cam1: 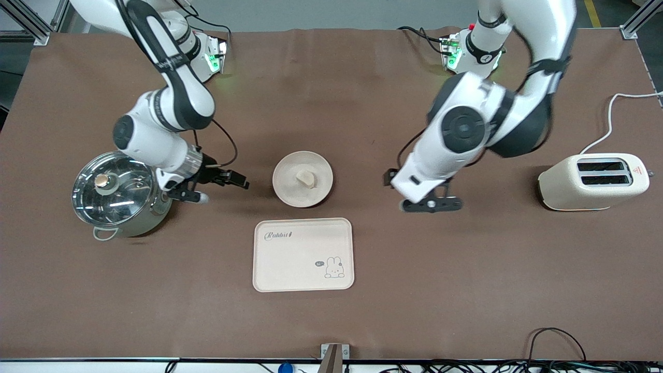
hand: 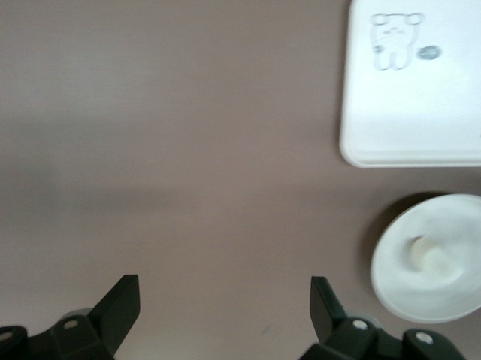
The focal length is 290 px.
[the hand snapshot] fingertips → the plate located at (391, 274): 14 inches
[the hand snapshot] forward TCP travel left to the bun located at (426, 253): 8 inches
